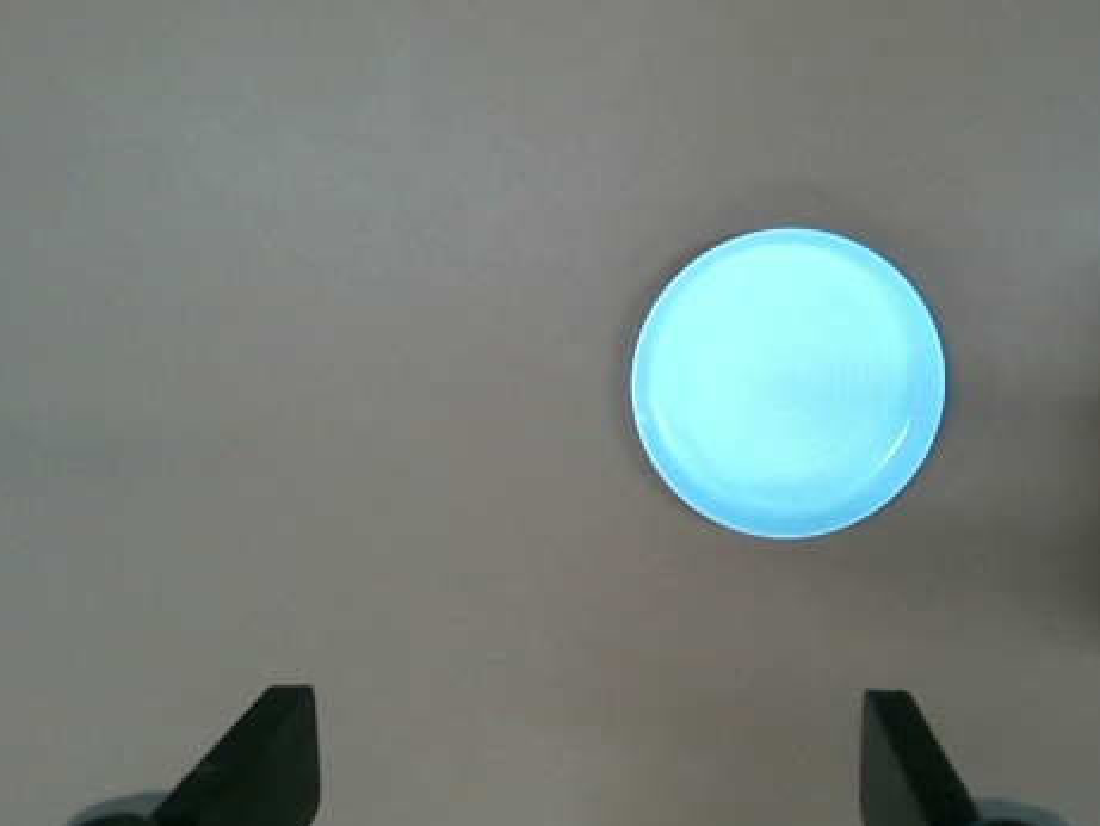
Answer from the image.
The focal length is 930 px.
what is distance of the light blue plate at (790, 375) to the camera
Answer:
Around 563 millimetres
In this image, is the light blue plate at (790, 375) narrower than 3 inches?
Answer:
No
